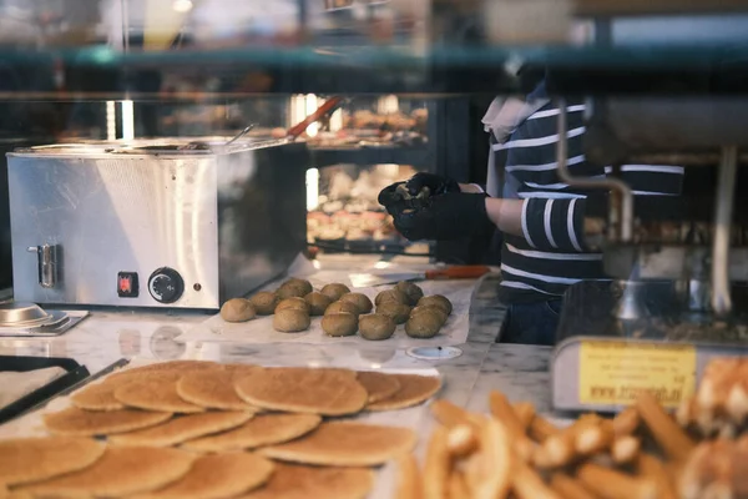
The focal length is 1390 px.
Which one is more in the foreground, the metal handle located at (x=723, y=231) or the stainless steel warmer located at (x=153, y=220)?
metal handle
Is it more than 6 feet from the camera to the man in striped shirt?
yes
please estimate depth for the round pancake located at (x=345, y=445)
(Unit: feet) Just the number.
5.4
